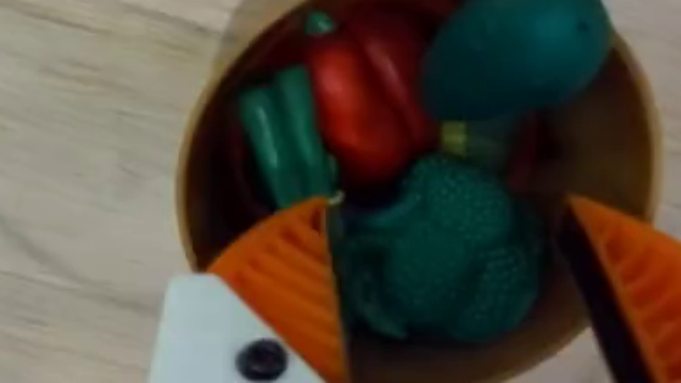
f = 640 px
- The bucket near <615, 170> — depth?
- 0.192 m
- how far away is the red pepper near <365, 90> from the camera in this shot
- 0.192 m
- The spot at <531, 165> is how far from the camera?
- 0.226 m
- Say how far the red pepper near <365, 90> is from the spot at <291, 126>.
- 0.029 m
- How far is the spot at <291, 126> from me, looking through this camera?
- 0.175 m
